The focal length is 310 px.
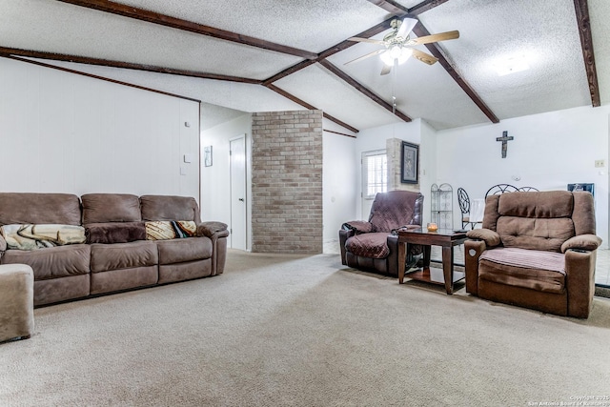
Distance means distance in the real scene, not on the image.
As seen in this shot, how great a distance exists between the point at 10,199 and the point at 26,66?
1.53 meters

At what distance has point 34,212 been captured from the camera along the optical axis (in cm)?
312

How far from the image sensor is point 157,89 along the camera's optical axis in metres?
4.38

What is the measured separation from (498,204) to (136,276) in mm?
3793

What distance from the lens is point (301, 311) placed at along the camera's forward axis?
2.45 metres

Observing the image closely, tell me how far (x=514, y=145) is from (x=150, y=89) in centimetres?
664

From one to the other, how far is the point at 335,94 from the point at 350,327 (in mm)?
4795

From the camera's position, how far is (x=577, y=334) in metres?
2.00

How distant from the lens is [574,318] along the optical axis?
225cm

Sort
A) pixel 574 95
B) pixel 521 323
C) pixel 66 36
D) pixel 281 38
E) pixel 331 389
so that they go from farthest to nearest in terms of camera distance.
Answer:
pixel 574 95 → pixel 281 38 → pixel 66 36 → pixel 521 323 → pixel 331 389

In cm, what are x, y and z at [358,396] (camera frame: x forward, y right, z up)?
(137, 24, -86)

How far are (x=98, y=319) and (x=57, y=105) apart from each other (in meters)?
2.77

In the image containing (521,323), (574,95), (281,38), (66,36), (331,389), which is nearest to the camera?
(331,389)

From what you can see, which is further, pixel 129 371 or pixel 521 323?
pixel 521 323

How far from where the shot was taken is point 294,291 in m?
3.00

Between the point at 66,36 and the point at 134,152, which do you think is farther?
the point at 134,152

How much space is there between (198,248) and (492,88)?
5272 mm

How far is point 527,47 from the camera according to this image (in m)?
4.00

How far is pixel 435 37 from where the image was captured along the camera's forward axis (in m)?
3.18

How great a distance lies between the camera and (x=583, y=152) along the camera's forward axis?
5.39 metres

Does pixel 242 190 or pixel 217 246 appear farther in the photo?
pixel 242 190

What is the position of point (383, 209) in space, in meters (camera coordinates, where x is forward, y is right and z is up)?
(4.23, 1.09, -0.08)

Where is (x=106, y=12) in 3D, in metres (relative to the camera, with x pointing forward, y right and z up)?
(2.93, -1.90, 1.83)
